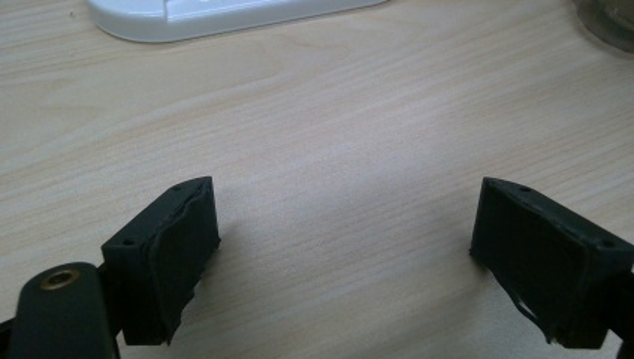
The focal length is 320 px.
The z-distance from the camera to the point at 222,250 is 10.3 cm.
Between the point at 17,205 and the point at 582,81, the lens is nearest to the point at 17,205.
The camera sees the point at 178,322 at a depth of 7.2 cm.
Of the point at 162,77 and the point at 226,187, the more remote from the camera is the point at 162,77.
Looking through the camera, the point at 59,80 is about 13.7 cm away.
